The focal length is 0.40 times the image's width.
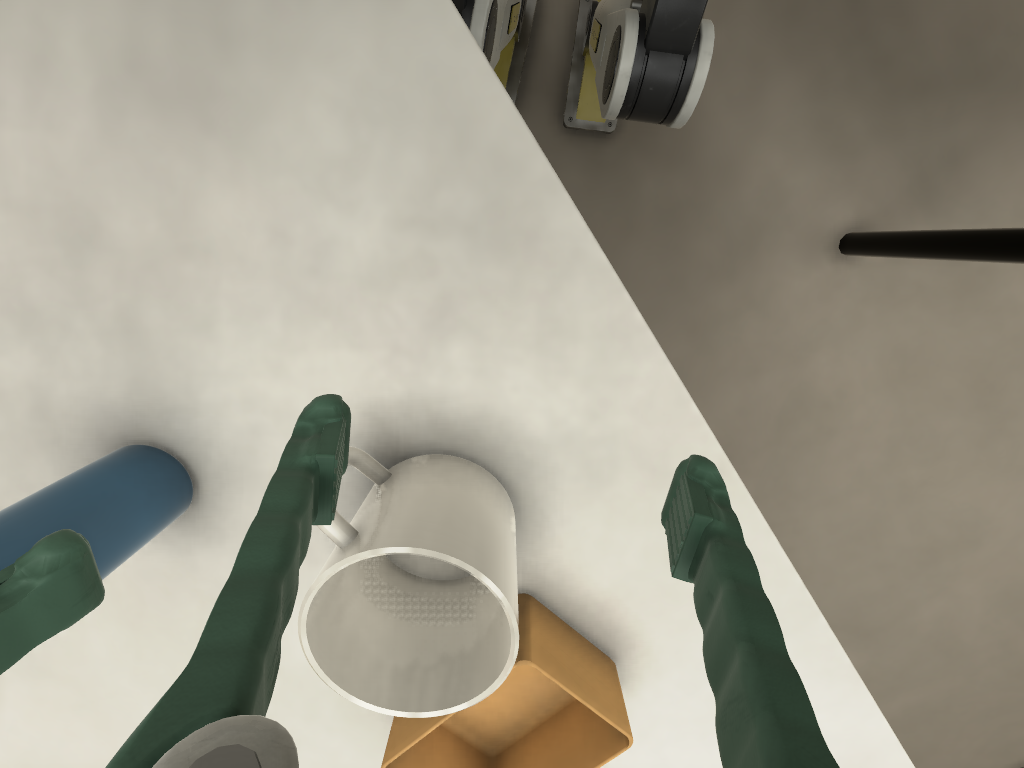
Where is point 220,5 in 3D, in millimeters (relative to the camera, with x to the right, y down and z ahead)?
(-147, -191, 222)

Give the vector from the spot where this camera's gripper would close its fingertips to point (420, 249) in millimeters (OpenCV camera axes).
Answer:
(-54, -109, 83)

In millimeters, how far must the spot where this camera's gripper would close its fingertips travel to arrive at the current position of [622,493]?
160

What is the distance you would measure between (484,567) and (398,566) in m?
0.137

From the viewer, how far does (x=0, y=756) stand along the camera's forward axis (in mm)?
396

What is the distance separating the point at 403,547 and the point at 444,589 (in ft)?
0.441

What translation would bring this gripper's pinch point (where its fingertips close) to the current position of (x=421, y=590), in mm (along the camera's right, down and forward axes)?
(-64, 116, 138)

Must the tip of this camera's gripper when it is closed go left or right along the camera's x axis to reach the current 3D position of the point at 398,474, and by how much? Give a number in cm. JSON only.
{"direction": "left", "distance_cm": 7.1}

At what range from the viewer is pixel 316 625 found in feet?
0.754

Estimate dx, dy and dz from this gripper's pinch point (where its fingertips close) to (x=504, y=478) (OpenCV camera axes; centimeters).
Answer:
(-0.5, 3.5, 13.0)

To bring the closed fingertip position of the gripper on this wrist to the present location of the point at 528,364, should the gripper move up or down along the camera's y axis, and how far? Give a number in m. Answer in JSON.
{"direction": "up", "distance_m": 0.043}

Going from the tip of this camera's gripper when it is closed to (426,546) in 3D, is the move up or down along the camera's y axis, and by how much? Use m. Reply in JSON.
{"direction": "down", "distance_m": 0.045}

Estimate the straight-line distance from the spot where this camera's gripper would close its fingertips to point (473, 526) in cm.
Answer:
7.7

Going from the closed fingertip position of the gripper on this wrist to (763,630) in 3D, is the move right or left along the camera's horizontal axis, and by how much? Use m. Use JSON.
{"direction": "right", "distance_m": 0.056}

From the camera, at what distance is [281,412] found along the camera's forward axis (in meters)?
0.290

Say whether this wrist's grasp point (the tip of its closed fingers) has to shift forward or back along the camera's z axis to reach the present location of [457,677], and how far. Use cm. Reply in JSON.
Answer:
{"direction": "forward", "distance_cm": 7.5}

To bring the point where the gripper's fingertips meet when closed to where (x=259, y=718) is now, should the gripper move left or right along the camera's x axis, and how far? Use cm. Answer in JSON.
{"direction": "left", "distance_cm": 3.5}

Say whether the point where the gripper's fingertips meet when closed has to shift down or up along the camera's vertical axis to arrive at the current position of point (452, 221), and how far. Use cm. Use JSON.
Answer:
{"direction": "up", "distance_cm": 12.4}

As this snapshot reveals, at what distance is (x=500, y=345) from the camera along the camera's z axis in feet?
0.902

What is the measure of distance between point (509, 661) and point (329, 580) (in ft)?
0.347
